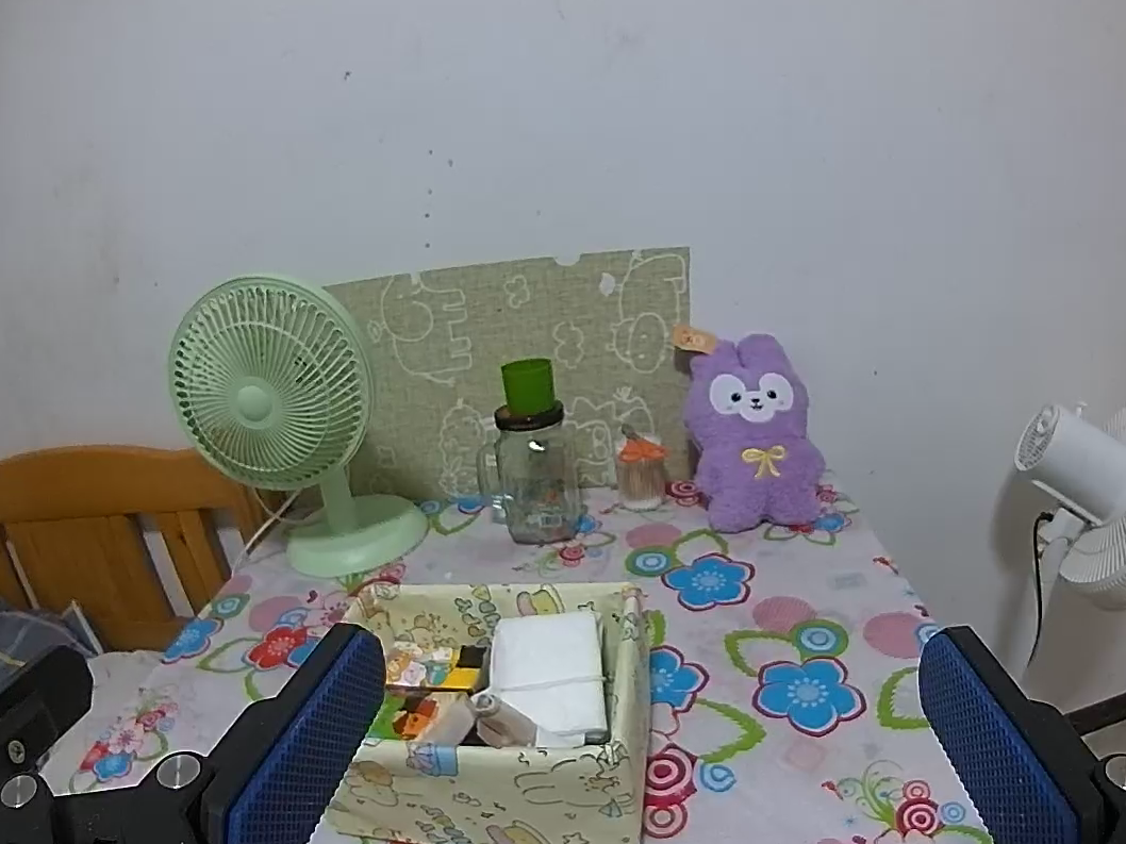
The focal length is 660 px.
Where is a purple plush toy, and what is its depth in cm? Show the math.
Location: (747, 404)
Edges: (698, 443), (806, 425)
Span in the image = √((806 - 698)² + (443 - 425)²) = 109 px
True span ≈ 11.8 cm
Depth = focal length × true span / span in the image = 660 × 11.8 / 109 = 71.4 cm
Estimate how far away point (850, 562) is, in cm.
59.6
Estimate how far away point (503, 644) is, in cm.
39.3
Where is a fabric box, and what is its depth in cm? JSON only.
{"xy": [469, 798], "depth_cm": 29.4}
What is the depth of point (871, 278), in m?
0.746
